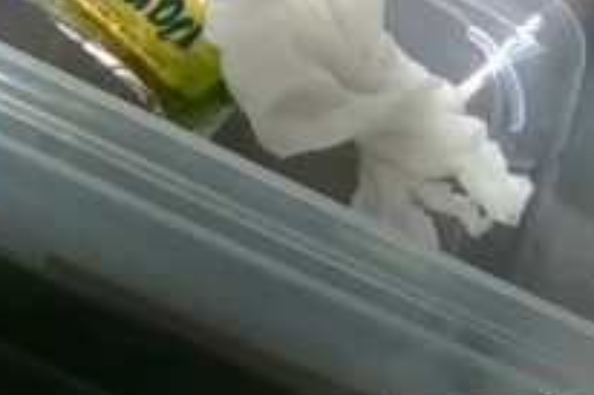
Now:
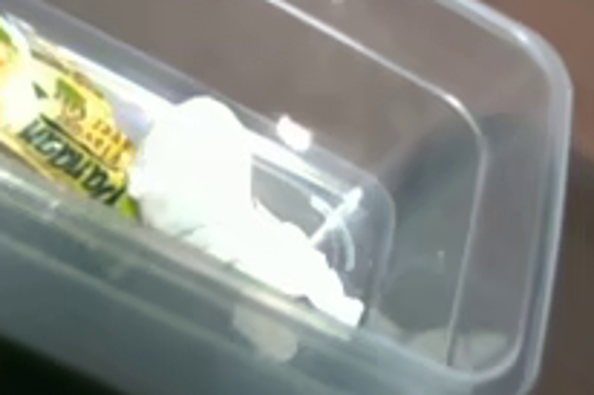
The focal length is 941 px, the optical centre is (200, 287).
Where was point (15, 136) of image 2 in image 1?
out of view
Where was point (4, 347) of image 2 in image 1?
[24, 266]
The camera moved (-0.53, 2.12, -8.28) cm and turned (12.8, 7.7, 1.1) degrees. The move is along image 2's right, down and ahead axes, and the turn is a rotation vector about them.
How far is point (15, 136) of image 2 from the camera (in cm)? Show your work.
Same point in image 1: out of view, so can't triangulate
Depth by eye ≈ 31.1 cm
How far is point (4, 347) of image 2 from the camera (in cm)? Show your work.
Same point in image 1: (24, 266)
Lens distortion: small
Without the rotation = (24, 266) rotated by (-12.8, -7.7, -1.1) degrees = (-115, 487)
Parallax in y = 487 - 347 = 140 px
Pixels from centre = 487 - 287 = 200 px
Depth = (focal length * move down - pixels from centre * move ahead) / parallax = (941 * 2.12 - 200 * (-8.28)) / 140 = (1994.92 - (-1656)) / 140 = 3650.92 / 140 = 26.1 cm
